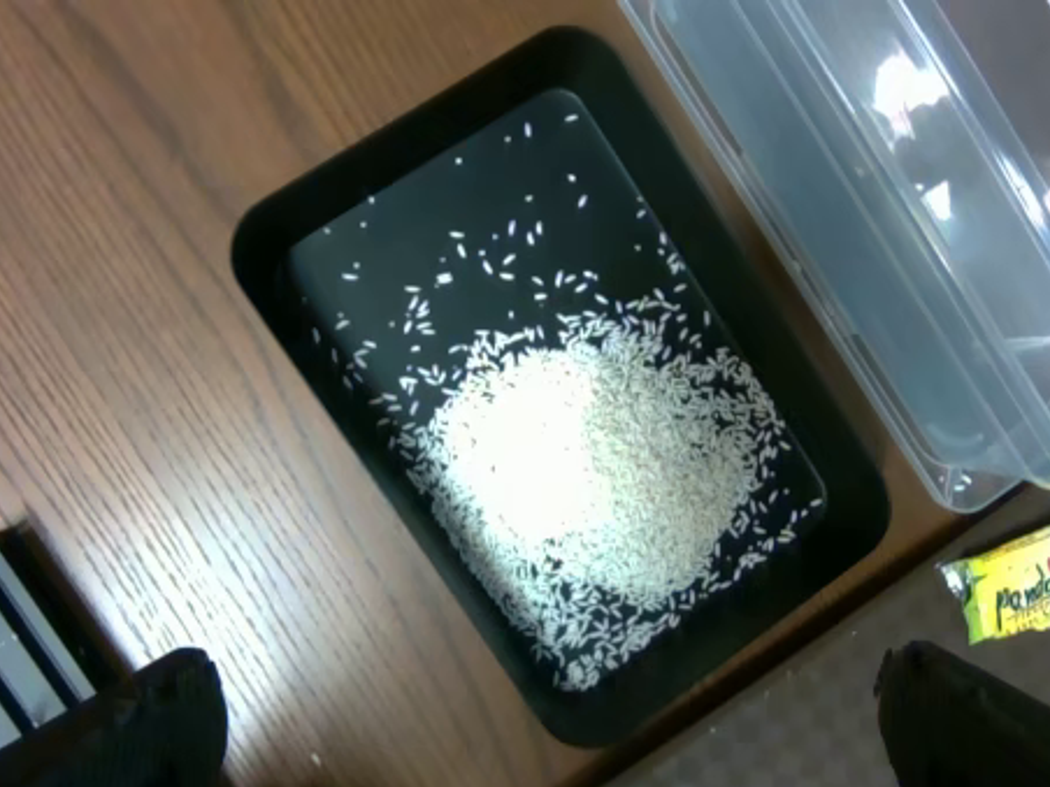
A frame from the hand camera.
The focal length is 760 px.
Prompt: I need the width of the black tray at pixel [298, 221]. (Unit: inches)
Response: 7.8 in or so.

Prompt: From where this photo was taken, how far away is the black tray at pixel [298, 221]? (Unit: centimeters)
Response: Close to 33.2 cm.

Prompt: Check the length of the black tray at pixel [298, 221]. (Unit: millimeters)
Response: About 289 mm, I think.

